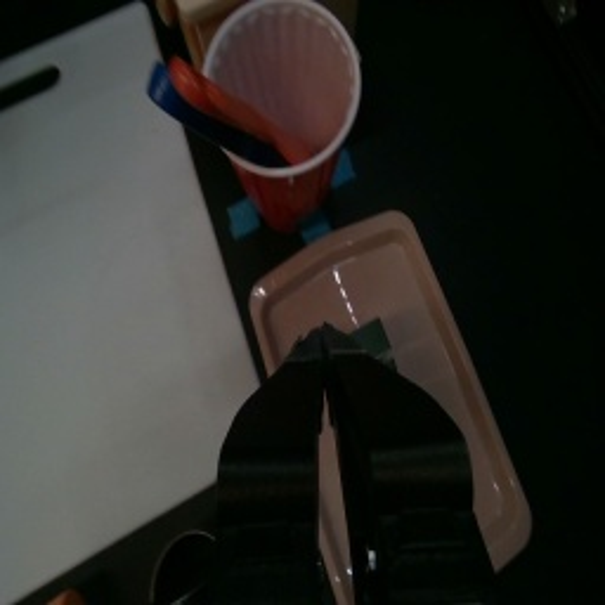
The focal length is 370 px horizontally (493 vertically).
the pink tray at pixel (443, 358)-point (369, 119) closer to camera: the pink tray at pixel (443, 358)
point (268, 220)-point (168, 27) closer to camera: point (268, 220)
point (320, 537)-point (79, 230) closer to camera: point (320, 537)
point (209, 365) depth (from camera): 31 centimetres
point (438, 157) depth value: 36 centimetres
